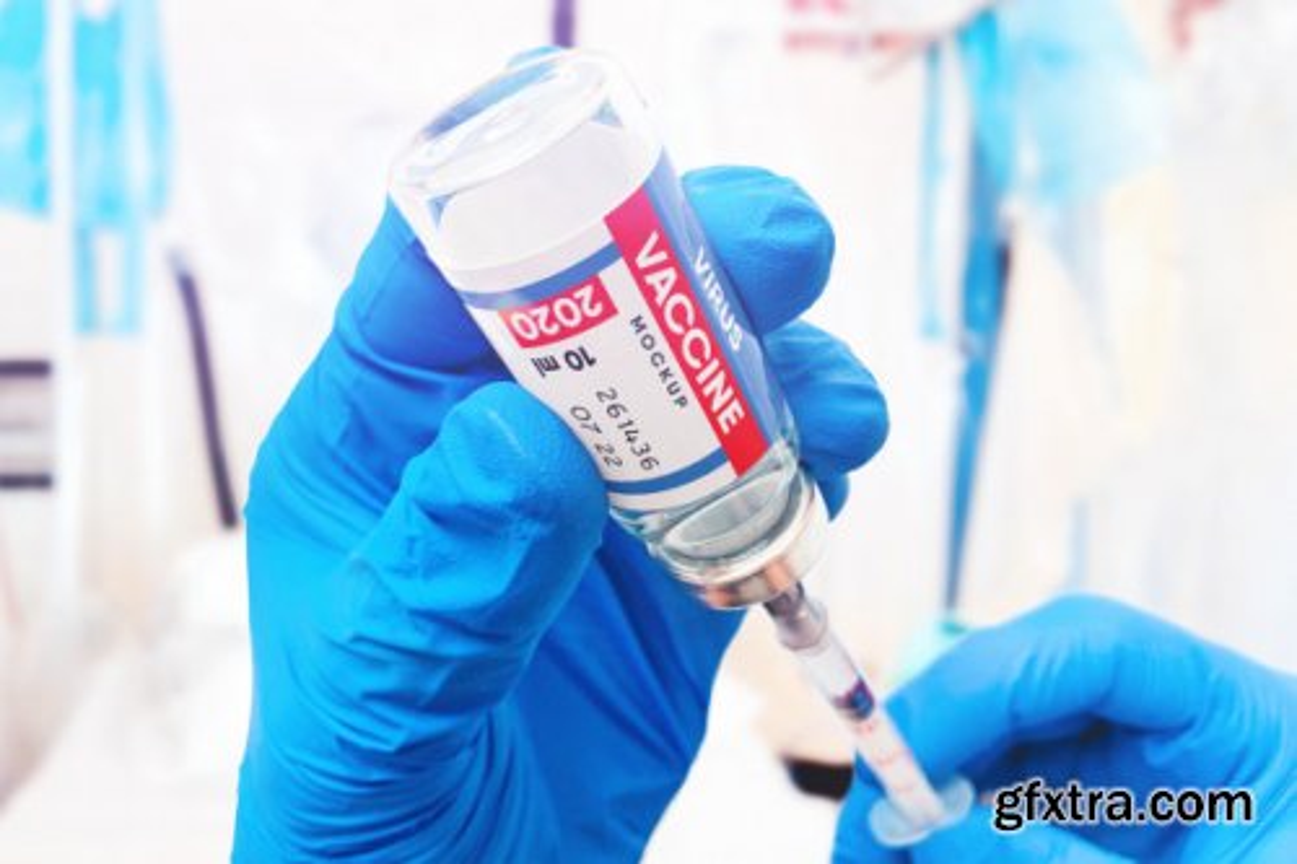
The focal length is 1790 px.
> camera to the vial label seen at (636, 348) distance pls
about 15.6 cm
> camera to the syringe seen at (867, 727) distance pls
about 20.3 cm
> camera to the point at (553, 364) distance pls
about 15.8 cm
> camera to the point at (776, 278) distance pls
about 17.8 cm
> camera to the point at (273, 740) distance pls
about 18.4 cm
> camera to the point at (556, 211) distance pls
about 15.0 cm
